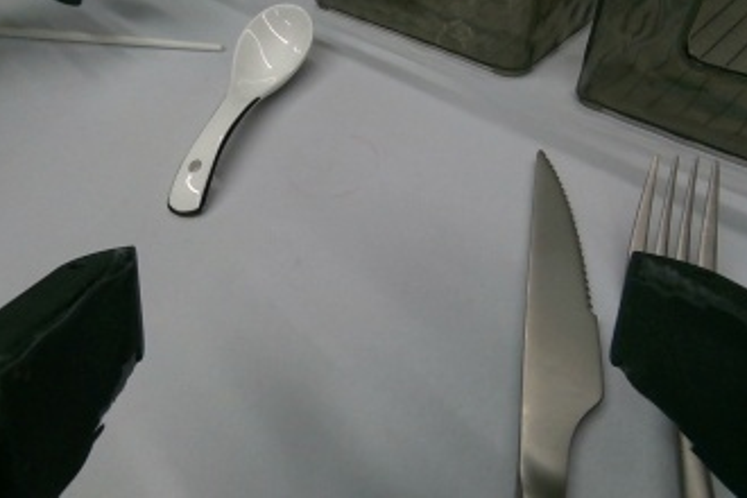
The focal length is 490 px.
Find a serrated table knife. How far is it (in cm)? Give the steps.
Position in the image: (560, 338)
Edge pixels: (526, 324), (596, 327)
Span in the image = √((596 − 526)² + (327 − 324)²) = 70 px
Real span ≈ 1.9 cm
Depth = focal length × real span ÷ span in the image = 490 × 1.9 ÷ 70 = 13.3 cm
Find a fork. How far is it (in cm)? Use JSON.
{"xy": [693, 474], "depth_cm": 11.6}
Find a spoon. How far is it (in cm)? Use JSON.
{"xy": [275, 41], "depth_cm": 25.5}
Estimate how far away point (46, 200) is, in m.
0.23
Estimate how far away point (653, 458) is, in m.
0.12
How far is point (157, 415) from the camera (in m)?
0.15
